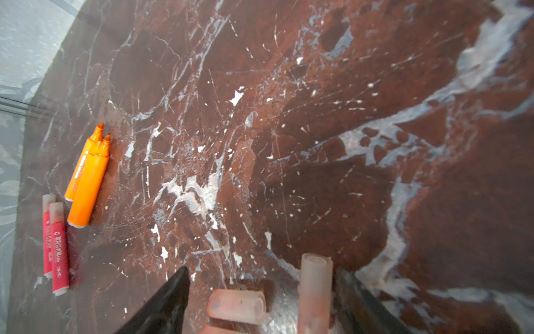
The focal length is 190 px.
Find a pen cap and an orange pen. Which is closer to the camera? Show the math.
Pen cap: at (56, 206), depth ≈ 30.7 cm
Orange pen: at (91, 143), depth ≈ 25.0 cm
Comparison: 25.0 < 30.7
Answer: orange pen
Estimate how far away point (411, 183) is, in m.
0.086
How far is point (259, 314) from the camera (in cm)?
10.8
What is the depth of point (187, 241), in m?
0.157
